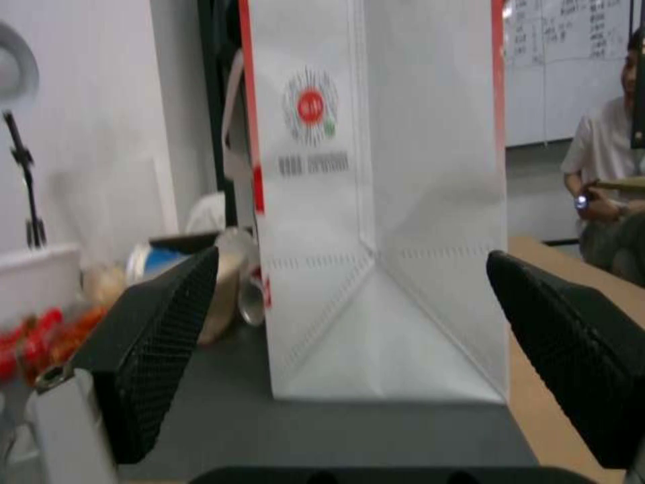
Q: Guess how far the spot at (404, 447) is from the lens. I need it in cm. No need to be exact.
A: 22 cm
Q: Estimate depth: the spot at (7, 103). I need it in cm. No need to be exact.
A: 60 cm
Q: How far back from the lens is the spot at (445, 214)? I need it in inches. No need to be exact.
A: 10 in
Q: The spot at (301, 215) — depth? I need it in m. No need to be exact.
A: 0.27 m
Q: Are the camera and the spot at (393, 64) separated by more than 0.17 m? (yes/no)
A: Yes
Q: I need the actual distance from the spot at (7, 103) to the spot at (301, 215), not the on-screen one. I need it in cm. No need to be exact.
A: 69 cm
